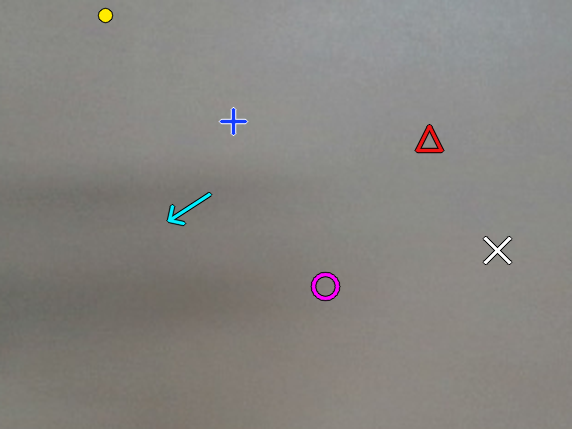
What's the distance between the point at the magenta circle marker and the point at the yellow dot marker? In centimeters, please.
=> About 29.5 cm.
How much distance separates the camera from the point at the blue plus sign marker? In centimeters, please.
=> About 60.1 cm.
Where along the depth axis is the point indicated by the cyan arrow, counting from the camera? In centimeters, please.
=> About 61.9 cm.
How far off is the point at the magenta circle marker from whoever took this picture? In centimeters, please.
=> About 62.7 cm.
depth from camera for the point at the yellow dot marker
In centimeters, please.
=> About 58.7 cm.
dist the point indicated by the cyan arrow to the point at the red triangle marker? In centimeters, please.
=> About 23.4 cm.
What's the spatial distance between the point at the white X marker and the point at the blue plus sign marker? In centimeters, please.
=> About 25.5 cm.
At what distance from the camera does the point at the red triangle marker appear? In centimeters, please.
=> About 59.9 cm.
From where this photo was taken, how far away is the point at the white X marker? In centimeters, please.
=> About 61.7 cm.
